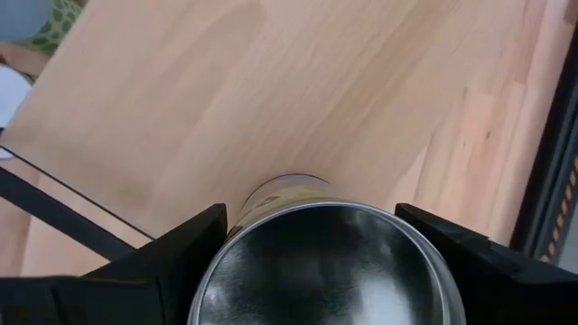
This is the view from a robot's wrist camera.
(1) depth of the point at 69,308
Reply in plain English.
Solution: It's roughly 1.5in from the lens.
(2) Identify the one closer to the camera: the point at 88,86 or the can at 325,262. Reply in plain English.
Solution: It's the can at 325,262.
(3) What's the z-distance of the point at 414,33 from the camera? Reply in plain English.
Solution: The camera is 6.9in from the point at 414,33.
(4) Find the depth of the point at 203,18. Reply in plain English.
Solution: 6.3in or so.
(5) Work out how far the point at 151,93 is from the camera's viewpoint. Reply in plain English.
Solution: Somewhere near 6.3in.
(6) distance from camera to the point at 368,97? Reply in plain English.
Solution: 6.9in or so.
